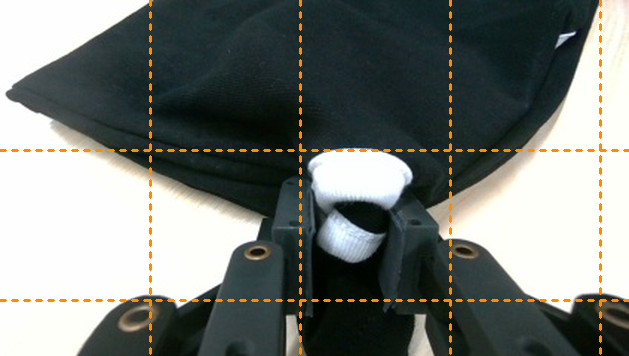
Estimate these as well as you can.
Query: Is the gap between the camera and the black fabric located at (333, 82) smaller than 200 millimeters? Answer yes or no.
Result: yes
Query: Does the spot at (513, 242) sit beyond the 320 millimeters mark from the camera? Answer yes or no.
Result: no
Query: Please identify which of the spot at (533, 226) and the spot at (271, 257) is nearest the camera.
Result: the spot at (271, 257)
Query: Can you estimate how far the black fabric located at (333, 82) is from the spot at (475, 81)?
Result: 86 millimeters
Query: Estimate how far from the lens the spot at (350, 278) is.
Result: 92 millimeters
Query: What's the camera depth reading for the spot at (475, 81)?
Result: 172 millimeters
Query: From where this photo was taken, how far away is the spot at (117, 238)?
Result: 131 millimeters
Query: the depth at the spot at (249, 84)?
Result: 124 millimeters
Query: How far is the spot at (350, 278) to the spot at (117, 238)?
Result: 99 millimeters
